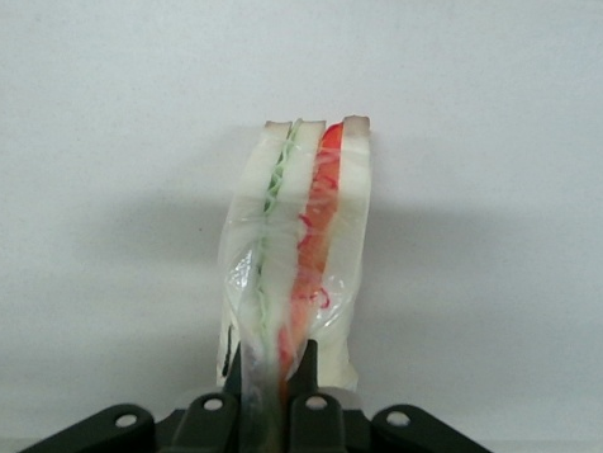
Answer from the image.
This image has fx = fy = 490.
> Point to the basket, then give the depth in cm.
Not in frame.
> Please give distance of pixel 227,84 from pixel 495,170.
13.8cm.
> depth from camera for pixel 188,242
23.5cm.
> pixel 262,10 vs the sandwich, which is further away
Pixel 262,10.
